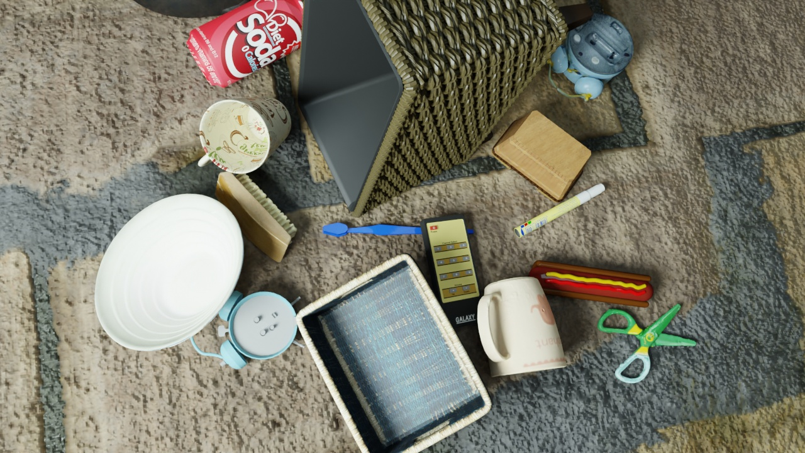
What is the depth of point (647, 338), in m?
0.701
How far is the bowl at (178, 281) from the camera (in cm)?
63.2
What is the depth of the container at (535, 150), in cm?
72.4
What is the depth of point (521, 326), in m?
0.608
